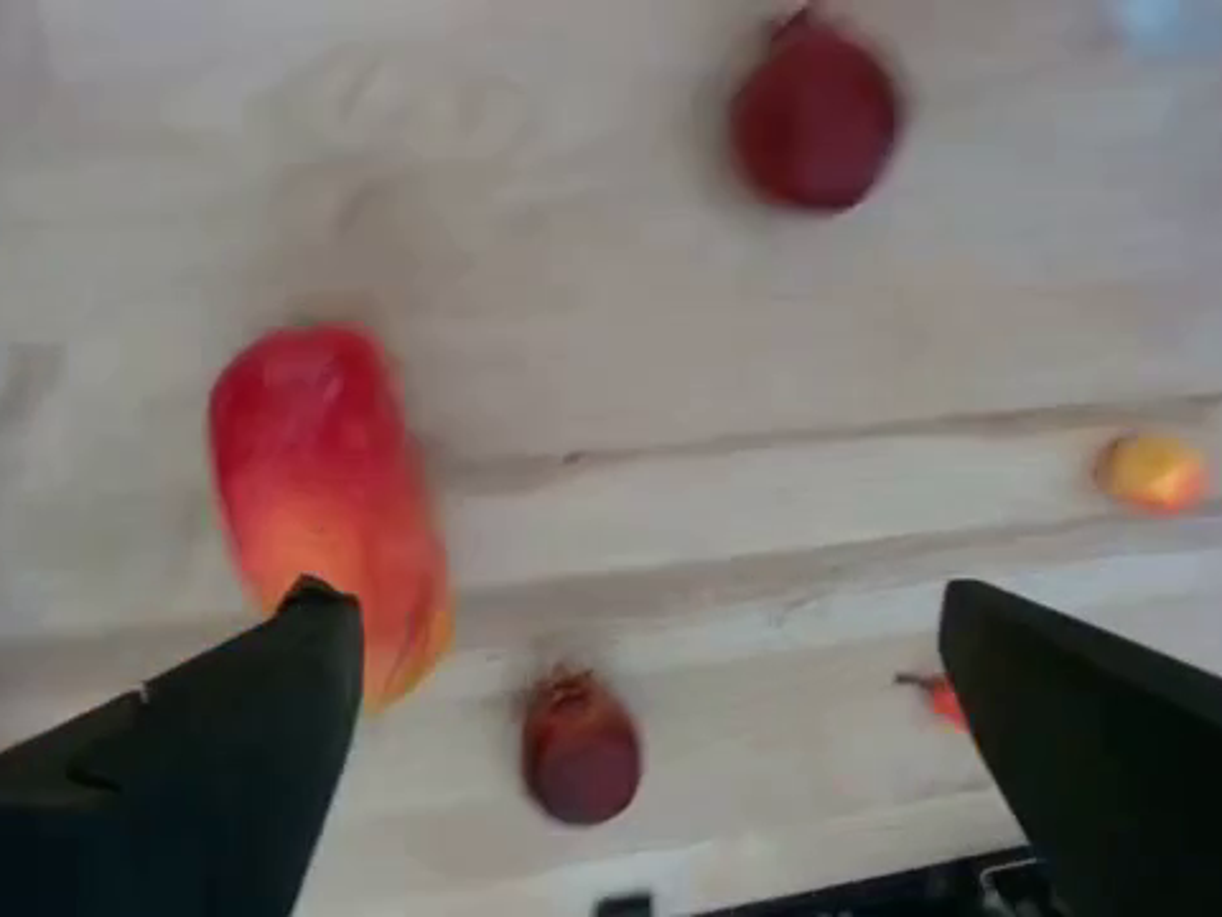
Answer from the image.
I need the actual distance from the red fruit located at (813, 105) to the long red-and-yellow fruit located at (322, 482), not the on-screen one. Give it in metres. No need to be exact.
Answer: approx. 0.16 metres
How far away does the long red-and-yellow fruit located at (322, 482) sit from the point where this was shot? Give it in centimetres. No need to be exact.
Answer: approx. 22 centimetres
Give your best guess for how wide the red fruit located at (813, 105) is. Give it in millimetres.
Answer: approx. 43 millimetres
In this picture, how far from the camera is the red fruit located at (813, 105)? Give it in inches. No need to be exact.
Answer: approx. 8 inches
